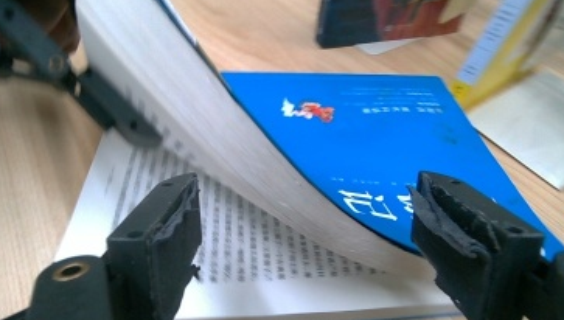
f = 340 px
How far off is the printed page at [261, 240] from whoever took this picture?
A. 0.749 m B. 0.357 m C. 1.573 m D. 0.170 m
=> D.
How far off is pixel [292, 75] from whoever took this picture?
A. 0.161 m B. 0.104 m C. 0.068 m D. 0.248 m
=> D.
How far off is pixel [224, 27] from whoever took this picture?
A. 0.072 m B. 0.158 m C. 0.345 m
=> C.
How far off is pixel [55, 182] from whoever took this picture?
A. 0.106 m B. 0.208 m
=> B.
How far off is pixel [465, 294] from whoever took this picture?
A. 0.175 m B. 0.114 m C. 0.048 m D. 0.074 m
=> D.
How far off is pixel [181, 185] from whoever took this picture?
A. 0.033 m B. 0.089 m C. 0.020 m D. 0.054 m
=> B.
